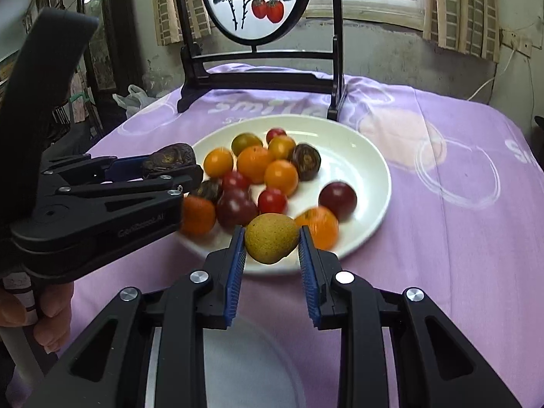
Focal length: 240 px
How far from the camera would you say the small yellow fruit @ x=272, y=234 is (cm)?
10.6 cm
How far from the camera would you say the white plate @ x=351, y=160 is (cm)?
29.1 cm
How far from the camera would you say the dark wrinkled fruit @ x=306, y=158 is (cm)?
26.9 cm
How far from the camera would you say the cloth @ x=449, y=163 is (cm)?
26.9 cm
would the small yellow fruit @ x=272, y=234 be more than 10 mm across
yep
